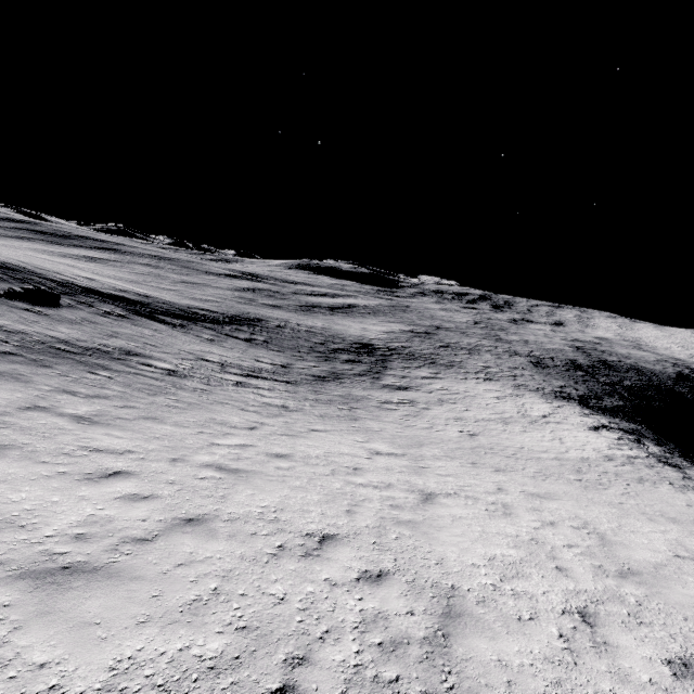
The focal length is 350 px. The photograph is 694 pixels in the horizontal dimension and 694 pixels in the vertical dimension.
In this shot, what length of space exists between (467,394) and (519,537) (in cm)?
2070

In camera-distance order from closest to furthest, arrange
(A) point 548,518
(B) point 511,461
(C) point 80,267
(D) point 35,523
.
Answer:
(D) point 35,523, (A) point 548,518, (B) point 511,461, (C) point 80,267

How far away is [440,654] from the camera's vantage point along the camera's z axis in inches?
159

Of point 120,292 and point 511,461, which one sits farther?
point 120,292

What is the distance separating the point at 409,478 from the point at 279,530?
5421 millimetres

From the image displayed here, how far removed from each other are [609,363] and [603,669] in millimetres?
62563

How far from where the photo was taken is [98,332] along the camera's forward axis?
19266 millimetres

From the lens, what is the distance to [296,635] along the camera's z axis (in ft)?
12.6

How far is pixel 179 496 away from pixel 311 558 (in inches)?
108

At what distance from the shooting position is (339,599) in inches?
180

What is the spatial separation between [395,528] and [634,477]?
13.0 metres

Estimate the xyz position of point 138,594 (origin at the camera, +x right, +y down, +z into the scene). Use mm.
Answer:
(-2332, 2768, 3877)

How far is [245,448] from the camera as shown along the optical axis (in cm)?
982

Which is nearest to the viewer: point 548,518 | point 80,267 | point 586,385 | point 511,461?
point 548,518

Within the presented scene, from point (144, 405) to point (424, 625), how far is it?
10.5m

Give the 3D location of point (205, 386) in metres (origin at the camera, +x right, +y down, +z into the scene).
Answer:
(-6.70, 1.87, 16.42)

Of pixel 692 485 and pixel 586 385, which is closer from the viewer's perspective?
pixel 692 485

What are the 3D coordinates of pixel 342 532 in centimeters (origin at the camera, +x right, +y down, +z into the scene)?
(-9, 339, 632)

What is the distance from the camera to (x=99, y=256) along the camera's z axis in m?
69.8

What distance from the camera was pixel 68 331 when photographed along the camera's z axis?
1755cm

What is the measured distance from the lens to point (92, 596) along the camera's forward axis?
3705 mm

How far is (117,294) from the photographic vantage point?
30.4 meters

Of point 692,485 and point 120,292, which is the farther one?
point 120,292
